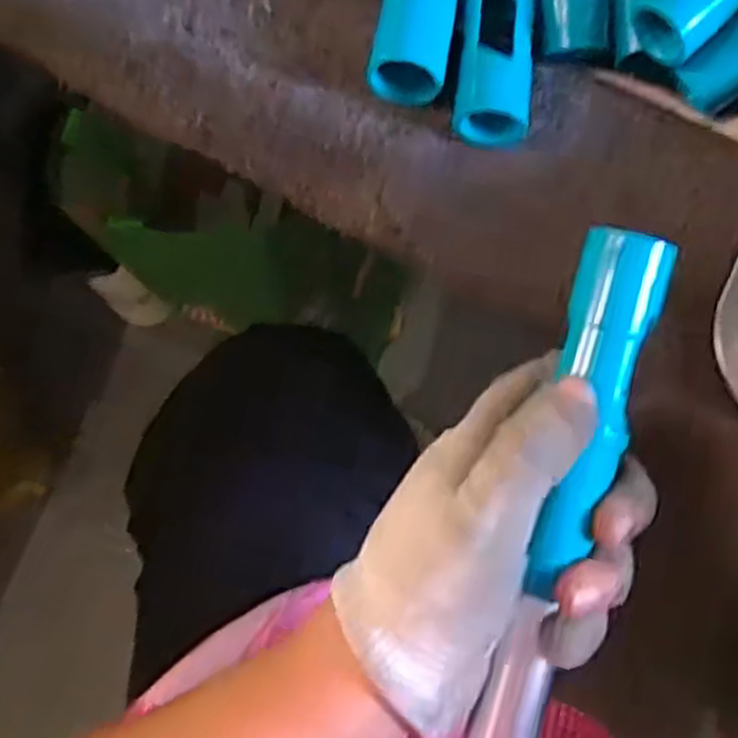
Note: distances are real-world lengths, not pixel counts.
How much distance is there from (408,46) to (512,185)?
0.07 meters

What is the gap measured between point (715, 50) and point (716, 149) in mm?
39

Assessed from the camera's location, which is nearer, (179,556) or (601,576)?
(601,576)

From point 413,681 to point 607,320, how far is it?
0.12m

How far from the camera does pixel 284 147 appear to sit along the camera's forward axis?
0.36 metres

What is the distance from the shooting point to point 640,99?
0.34 meters

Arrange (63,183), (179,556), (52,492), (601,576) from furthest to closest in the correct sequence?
(52,492) → (63,183) → (179,556) → (601,576)

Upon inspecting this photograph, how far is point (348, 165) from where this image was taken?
1.136ft

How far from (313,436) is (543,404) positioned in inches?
11.90

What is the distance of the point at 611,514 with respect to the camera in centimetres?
26.4

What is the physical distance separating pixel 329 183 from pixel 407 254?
45 millimetres

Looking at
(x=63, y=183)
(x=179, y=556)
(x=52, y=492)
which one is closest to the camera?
(x=179, y=556)

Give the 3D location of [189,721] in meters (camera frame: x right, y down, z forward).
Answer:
(-0.055, 0.110, 0.287)

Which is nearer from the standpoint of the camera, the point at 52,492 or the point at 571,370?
the point at 571,370

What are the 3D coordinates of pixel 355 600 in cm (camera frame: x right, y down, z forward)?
(-0.3, 6.7, 26.0)

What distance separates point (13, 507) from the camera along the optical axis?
2.943ft

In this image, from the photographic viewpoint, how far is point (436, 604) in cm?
24.8

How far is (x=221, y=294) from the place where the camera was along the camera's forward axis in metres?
0.67

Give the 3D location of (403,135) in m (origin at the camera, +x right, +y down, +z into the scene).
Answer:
(0.014, -0.095, 0.336)

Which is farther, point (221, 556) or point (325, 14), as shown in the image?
point (221, 556)

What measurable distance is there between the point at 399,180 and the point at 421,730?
0.652 feet

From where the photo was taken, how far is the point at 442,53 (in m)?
0.33

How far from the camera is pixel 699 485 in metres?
0.94
